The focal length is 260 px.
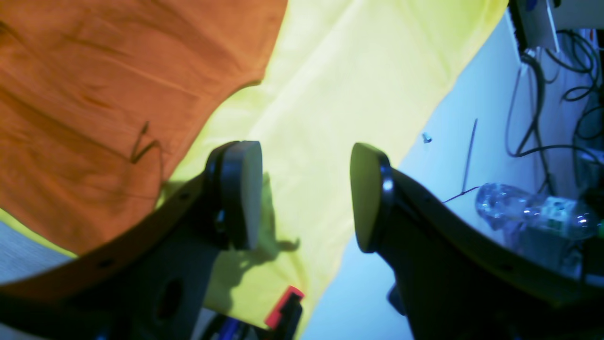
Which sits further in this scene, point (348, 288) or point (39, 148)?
point (348, 288)

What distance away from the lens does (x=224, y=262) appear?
0.898 feet

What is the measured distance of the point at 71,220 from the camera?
196 millimetres

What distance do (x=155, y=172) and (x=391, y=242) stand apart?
0.201 metres

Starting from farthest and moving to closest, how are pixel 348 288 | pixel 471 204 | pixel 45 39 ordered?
1. pixel 471 204
2. pixel 348 288
3. pixel 45 39

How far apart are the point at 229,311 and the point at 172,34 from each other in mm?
275

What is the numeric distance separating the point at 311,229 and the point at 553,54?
71.0 centimetres

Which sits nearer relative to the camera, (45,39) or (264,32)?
(45,39)

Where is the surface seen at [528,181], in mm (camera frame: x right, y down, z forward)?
(603, 30, 684)

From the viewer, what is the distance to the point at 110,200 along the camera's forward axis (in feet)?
0.675

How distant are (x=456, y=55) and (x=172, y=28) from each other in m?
0.404

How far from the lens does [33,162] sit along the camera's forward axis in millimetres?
178

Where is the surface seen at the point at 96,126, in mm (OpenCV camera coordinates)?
(-153, -33, 191)

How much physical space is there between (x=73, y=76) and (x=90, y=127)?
36mm

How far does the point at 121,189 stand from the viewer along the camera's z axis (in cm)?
20.7

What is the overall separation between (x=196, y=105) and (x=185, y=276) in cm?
18.2

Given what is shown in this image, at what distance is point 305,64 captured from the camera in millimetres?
271

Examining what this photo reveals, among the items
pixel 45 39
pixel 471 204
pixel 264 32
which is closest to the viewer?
pixel 45 39

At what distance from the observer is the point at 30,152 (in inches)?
6.94

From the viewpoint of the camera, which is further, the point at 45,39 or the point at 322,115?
the point at 322,115

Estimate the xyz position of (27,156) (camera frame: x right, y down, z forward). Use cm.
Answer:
(-19.1, -1.0, 17.6)

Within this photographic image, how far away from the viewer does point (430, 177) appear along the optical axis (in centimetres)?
43.7

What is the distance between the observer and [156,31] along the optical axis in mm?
196
